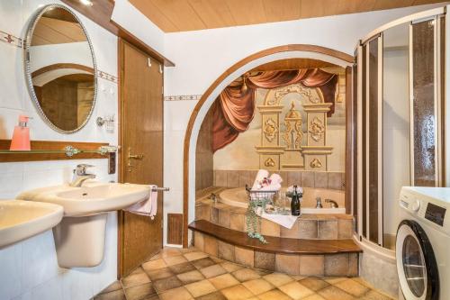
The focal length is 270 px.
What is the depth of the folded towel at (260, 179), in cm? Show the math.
Edge pixels: (264, 169), (256, 190)
Actual size ≈ 25.1 cm
Apparent size = sqrt((264 - 256)^2 + (190 - 169)^2) = 22 px
Depth = focal length * actual size / apparent size = 270 * 25.1 / 22 = 308.0 cm
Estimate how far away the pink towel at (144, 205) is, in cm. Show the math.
Edge pixels: (123, 209), (157, 209)
Actual size ≈ 25.0 cm
Apparent size = 157 - 123 = 34 px
Depth = focal length * actual size / apparent size = 270 * 25.0 / 34 = 198.5 cm
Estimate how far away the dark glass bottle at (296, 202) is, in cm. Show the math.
Edge pixels: (295, 184), (295, 216)
Actual size ≈ 30.0 cm
Apparent size = 216 - 184 = 32 px
Depth = focal length * actual size / apparent size = 270 * 30.0 / 32 = 253.1 cm
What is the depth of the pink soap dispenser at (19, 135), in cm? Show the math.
Edge pixels: (20, 115), (20, 151)
Actual size ≈ 17.7 cm
Apparent size = 151 - 115 = 36 px
Depth = focal length * actual size / apparent size = 270 * 17.7 / 36 = 132.8 cm
